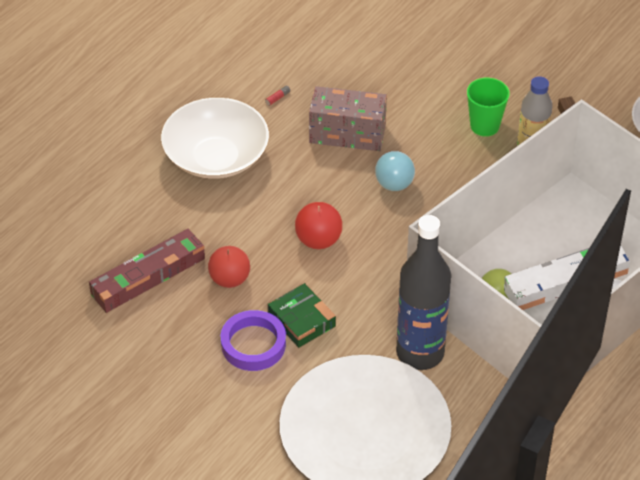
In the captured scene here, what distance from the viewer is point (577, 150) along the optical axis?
9.751 ft

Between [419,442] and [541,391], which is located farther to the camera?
[419,442]

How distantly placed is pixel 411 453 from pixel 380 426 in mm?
68

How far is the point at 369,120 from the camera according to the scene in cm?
300.2

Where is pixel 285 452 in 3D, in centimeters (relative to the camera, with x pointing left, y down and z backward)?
(5.1, 31.7, -265.0)

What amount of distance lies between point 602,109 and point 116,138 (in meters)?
0.851

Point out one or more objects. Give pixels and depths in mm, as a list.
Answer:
- bottle (535, 109): 2950 mm

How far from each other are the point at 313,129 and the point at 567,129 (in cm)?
43.6

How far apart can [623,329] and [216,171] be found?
0.743 meters

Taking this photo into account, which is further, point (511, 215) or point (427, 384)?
point (511, 215)

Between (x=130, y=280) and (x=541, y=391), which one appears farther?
(x=130, y=280)

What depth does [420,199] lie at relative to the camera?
298.3 cm

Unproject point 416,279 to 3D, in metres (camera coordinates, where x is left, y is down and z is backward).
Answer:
(-0.141, 0.058, -2.603)

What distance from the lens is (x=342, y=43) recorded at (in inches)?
127.29

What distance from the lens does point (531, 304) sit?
2.749 meters

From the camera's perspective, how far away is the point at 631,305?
271.9cm

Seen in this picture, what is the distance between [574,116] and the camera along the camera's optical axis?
290.4cm

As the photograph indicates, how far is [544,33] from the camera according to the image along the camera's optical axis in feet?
10.665
